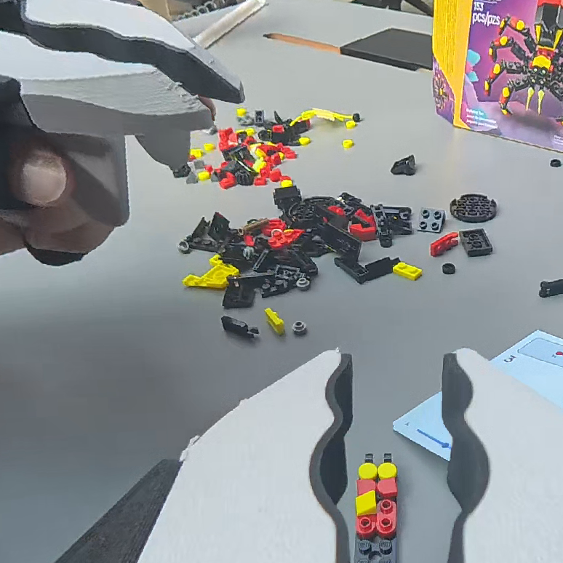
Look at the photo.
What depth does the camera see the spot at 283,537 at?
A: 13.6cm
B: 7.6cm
B: 7.6cm
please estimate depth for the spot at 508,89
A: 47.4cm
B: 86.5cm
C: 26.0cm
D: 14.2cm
A: 47.4cm
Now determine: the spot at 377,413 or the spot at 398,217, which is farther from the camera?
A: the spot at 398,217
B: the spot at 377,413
A: the spot at 398,217
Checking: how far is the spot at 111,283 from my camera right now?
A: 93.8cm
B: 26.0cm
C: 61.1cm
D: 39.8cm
D: 39.8cm
